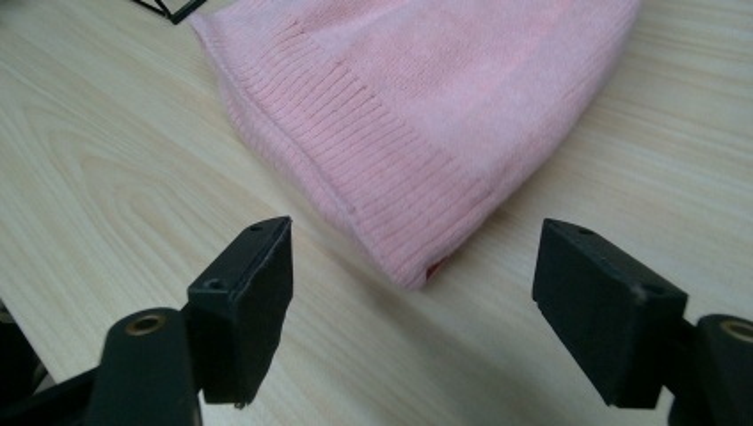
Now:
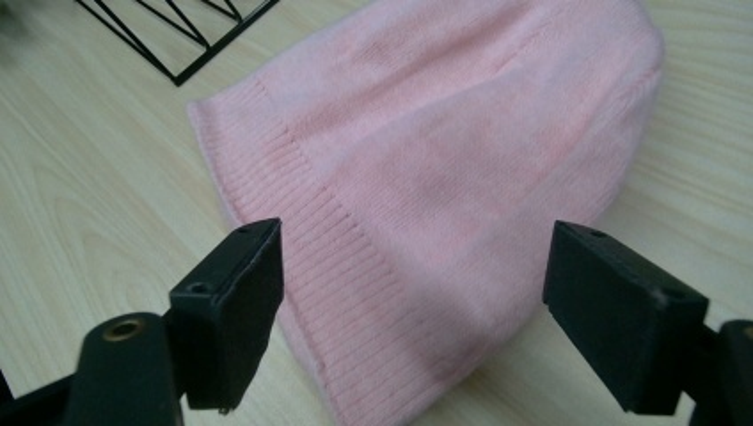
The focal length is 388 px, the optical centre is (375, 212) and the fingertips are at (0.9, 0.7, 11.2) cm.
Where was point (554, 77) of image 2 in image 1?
out of view
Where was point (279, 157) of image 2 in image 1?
[291, 45]
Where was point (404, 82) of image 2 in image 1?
out of view
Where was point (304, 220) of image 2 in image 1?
[320, 96]
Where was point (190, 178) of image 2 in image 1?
[194, 97]
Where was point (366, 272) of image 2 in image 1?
[388, 133]
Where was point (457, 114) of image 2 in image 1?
out of view
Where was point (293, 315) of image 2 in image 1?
[317, 172]
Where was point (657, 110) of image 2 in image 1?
out of view
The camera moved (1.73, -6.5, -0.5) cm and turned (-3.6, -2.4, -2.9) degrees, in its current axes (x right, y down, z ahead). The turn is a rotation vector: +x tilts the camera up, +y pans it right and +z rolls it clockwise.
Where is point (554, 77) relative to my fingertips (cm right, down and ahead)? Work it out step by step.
Match in image 1: out of view, so can't triangulate
Depth ≈ 16.1 cm
Right of the camera = (x − centre x) × depth ÷ focal length = (554 − 375) × 16.1 ÷ 388 = 7.4 cm
Down from the camera = (y − centre y) × depth ÷ focal length = (77 − 212) × 16.1 ÷ 388 = -5.6 cm
From the fingertips = (right, down, depth) − fingertips = (7.4, -5.6, 16.1) − (0.9, 0.7, 11.2) = (6.5, -6.3, 4.9) cm
Between the fingers? no
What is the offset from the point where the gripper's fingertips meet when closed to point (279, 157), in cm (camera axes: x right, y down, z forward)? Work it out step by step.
Match in image 1: (291, 45)
Lens distortion: small
Corrected for the turn = (291, 45) rotated by (3.6, 2.4, 2.9) degrees = (315, 13)
Disparity in y = 13 − 157 = -144 px
Pixels from centre = 13 − 212 = -199 px
Depth = (focal length × move down − pixels from centre × move ahead) ÷ disparity = (388 × (-6.5) − (-199) × (-0.5)) ÷ (-144) = (-2522 − 99.5) ÷ (-144) = -2621.5 ÷ (-144) = 18.2 cm
Right of the camera = (x − centre x) × depth ÷ focal length = (279 − 375) × 18.2 ÷ 388 = -4.5 cm
Down from the camera = (y − centre y) × depth ÷ focal length = (157 − 212) × 18.2 ÷ 388 = -2.6 cm
From the fingertips = (right, down, depth) − fingertips = (-4.5, -2.6, 18.2) − (0.9, 0.7, 11.2) = (-5.4, -3.3, 7.0) cm
Between the fingers? no
